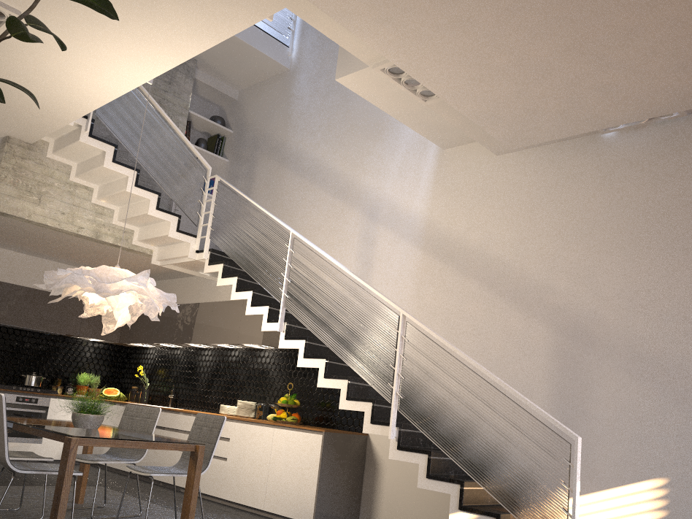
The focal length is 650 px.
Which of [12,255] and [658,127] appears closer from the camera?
[658,127]

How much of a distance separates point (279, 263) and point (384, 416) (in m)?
1.93

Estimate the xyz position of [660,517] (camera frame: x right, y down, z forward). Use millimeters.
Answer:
(2150, 1762, 4362)

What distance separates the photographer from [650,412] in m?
4.58

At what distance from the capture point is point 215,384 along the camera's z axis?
8128mm

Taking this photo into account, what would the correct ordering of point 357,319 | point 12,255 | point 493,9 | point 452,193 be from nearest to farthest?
point 493,9 → point 357,319 → point 452,193 → point 12,255

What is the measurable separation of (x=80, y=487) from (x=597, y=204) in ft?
16.6

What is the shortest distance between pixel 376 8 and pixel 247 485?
463cm

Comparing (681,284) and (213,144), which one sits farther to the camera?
(213,144)

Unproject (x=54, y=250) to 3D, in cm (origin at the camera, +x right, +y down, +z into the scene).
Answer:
(-380, -12, 841)

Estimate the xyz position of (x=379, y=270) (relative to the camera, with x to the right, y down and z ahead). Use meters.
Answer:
(0.35, 0.11, 6.72)

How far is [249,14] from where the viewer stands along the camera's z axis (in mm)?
4352

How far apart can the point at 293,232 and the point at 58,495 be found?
10.5 feet

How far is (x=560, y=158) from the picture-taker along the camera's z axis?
5610 millimetres

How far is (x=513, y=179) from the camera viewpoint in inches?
232

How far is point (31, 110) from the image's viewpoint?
6.24m

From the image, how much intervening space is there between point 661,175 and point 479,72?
5.54 feet

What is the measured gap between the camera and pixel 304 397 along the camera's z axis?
6974mm

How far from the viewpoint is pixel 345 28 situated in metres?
4.17

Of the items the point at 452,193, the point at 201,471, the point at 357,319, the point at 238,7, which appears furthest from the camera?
the point at 452,193

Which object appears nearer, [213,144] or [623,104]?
[623,104]

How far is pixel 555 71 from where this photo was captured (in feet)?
14.4

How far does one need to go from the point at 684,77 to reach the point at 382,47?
1974mm
